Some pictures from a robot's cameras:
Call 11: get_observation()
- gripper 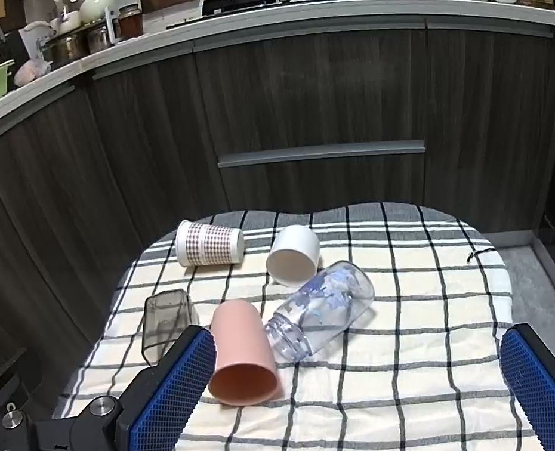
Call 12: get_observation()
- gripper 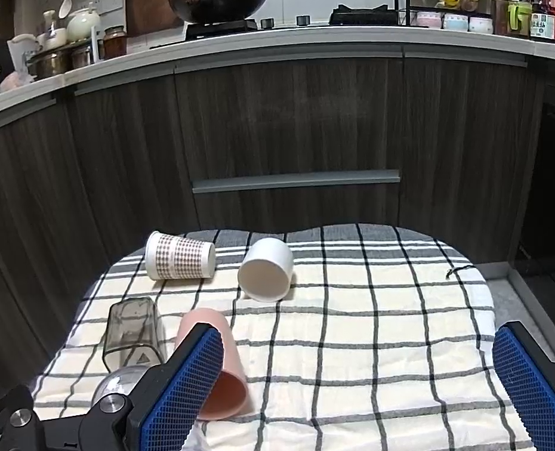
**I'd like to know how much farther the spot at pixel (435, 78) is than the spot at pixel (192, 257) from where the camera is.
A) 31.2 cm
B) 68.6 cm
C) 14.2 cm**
A)

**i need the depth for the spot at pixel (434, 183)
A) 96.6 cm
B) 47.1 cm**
A)

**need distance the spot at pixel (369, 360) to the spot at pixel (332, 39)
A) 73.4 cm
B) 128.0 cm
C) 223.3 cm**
A)

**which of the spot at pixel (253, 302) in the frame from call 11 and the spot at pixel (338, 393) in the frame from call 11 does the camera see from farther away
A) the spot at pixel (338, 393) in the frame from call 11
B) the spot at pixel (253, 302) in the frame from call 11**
B)

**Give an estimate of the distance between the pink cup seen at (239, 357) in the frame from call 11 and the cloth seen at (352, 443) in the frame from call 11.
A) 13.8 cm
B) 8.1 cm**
A)

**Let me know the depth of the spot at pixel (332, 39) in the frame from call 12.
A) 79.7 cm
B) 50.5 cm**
A)

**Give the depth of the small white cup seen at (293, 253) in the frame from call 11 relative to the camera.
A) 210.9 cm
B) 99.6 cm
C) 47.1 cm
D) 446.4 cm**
C)

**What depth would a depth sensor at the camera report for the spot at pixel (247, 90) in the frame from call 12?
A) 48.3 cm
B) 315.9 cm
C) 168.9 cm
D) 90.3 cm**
D)

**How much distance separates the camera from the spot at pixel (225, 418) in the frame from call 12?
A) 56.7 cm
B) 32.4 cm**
B)

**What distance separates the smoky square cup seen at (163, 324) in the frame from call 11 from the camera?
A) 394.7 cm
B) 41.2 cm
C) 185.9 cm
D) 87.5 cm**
B)

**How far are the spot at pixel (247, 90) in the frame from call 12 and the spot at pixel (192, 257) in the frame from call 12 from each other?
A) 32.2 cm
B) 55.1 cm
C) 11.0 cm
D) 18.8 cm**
B)

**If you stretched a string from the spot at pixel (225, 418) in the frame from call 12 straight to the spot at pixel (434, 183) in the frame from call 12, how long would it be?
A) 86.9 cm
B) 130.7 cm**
A)

